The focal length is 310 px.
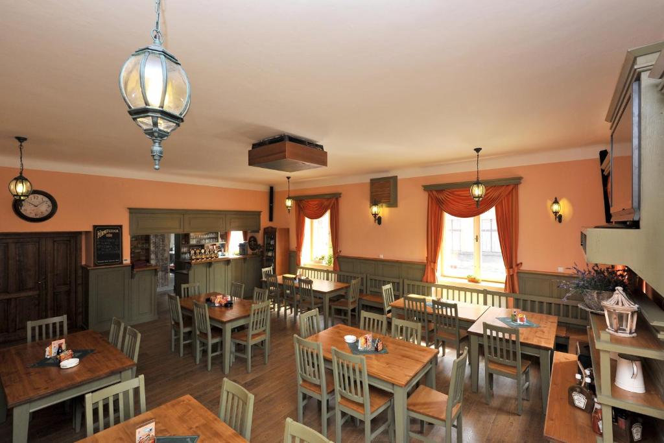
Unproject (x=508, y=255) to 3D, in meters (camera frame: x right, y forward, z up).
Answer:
(2.82, 4.98, -0.55)

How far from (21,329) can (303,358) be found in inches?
220

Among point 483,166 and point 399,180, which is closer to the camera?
point 483,166

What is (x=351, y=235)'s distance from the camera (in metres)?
7.07

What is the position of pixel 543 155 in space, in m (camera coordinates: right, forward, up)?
(3.20, 4.72, 1.00)

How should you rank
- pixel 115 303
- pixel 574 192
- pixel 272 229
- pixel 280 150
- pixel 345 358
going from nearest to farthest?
pixel 345 358 < pixel 280 150 < pixel 574 192 < pixel 115 303 < pixel 272 229

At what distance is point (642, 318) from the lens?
1.75 metres

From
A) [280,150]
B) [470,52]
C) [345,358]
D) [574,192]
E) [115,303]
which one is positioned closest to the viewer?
[470,52]

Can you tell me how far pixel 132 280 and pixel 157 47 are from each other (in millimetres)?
6218

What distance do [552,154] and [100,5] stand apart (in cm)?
541

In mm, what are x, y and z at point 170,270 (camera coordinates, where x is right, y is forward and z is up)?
(-4761, 9156, -1431)

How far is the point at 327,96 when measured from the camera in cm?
254

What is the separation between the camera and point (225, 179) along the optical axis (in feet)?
25.1

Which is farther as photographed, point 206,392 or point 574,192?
point 574,192

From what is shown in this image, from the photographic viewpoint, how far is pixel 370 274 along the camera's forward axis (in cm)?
663

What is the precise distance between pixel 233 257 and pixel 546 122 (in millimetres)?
7067

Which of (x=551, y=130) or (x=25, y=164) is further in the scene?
(x=25, y=164)

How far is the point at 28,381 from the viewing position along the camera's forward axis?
251 centimetres

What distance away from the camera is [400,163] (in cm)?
558

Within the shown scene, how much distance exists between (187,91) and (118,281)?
6.08 meters

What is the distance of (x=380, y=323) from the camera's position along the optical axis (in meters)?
3.95

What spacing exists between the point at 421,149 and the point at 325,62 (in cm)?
279

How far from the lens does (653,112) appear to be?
1138mm
